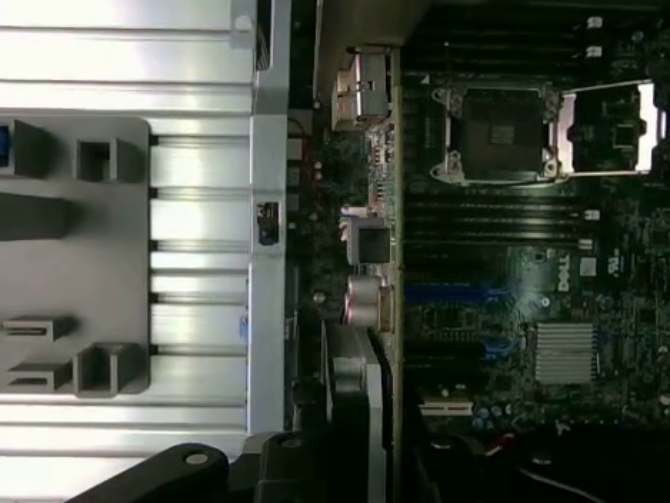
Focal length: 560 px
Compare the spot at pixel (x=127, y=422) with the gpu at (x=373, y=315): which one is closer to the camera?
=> the gpu at (x=373, y=315)
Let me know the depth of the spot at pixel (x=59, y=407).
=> 428 millimetres
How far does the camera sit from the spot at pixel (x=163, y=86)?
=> 416 millimetres
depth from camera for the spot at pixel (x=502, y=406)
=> 419 millimetres
